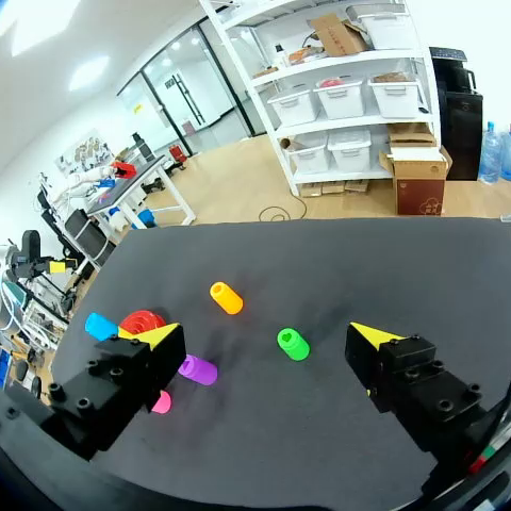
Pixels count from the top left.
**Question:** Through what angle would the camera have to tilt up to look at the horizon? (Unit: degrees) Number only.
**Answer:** 42

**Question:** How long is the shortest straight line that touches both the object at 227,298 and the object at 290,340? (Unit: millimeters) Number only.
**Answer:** 114

